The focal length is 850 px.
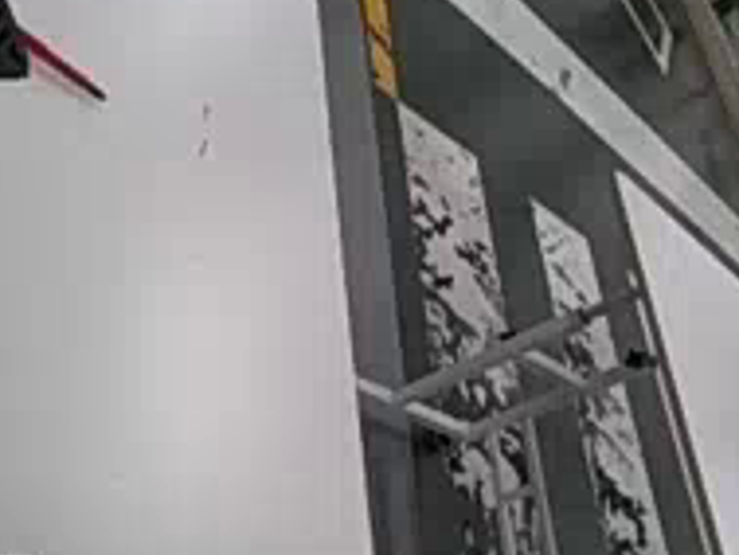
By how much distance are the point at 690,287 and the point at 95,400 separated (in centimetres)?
118.4

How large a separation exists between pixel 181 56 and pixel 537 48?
3447 mm

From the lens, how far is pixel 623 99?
4653 millimetres

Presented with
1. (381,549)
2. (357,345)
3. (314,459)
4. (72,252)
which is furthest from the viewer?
(357,345)

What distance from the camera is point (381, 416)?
1.85m

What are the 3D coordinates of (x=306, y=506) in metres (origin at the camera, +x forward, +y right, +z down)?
(0.535, -0.040, 0.146)

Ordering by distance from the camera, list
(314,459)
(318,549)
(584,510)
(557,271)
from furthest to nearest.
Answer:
(557,271)
(584,510)
(314,459)
(318,549)

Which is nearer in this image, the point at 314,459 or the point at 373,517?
the point at 314,459

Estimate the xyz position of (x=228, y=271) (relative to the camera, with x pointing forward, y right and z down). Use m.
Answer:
(0.579, -0.097, -0.004)

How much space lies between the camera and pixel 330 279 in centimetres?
66.6

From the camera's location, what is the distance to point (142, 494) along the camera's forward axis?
44.8 cm

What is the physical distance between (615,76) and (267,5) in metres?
4.28

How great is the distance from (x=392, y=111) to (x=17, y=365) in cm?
220.2

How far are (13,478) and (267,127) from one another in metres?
0.38

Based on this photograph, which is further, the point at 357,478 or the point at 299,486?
the point at 357,478

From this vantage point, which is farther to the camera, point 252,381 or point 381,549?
point 381,549

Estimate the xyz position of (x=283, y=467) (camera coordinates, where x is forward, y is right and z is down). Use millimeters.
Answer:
(535, -55, 121)

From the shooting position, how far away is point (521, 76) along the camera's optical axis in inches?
140.12

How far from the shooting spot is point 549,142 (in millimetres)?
3465

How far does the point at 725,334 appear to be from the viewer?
1.46m

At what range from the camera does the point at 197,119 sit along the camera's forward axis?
0.63m

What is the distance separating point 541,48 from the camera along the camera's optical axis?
3.94 meters

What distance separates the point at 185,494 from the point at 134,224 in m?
0.17
